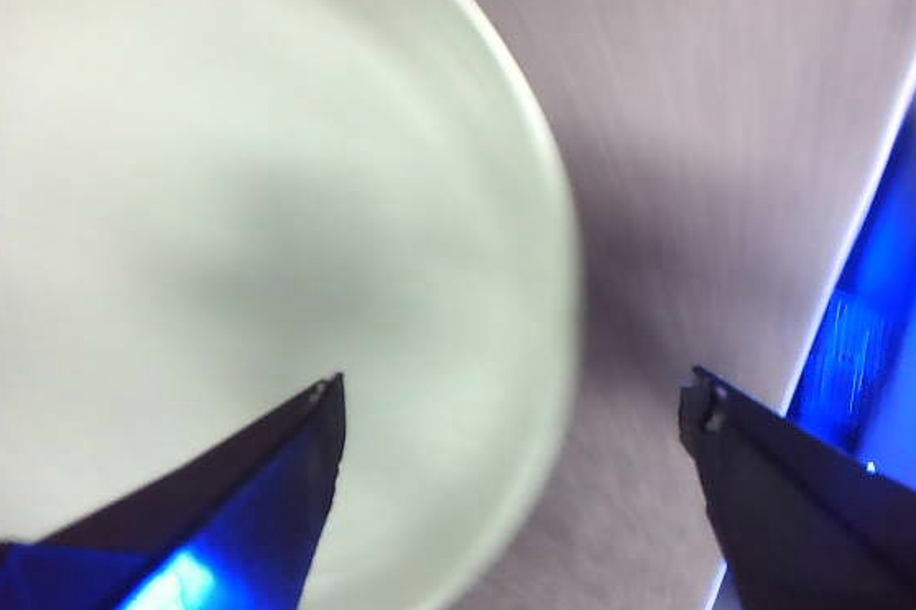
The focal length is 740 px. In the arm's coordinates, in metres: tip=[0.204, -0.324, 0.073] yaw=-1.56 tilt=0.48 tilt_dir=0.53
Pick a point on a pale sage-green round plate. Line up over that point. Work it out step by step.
Pale sage-green round plate: pixel (272, 173)
Going straight down, the gripper lands at: (581, 357)
Offset right in the picture ≈ -0.084 m
Offset up in the picture ≈ 0.051 m
Picture right, in the arm's axes = (cos(yaw), sin(yaw)) = (cos(-1.56), sin(-1.56)) = (0.011, -1.000)
Picture up, in the arm's axes = (-sin(yaw), cos(yaw)) = (1.000, 0.011)
Move = offset right * picture right + offset up * picture up = -0.084 * (0.011, -1.000) + 0.051 * (1.000, 0.011) = (0.050, 0.085) m
New position = tip + move = (0.204, -0.324) + (0.050, 0.085) = (0.254, -0.239) m
Length of the move = sqrt(0.050^2 + 0.085^2) = 0.099 m
Already lined up (within 0.02 m)? 0.099 >= 0.02, so no
